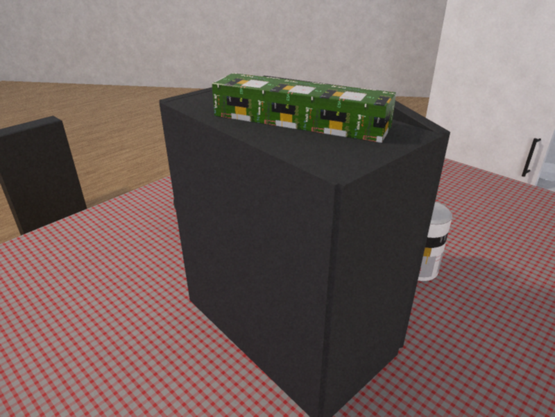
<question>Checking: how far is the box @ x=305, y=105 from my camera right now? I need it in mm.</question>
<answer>420</answer>
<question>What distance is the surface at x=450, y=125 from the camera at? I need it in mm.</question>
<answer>1514</answer>
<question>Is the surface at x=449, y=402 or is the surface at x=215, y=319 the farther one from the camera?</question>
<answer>surface at x=215, y=319</answer>
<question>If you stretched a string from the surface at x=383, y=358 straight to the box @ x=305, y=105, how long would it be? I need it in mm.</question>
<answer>343</answer>
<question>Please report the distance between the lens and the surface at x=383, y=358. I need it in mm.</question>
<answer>558</answer>
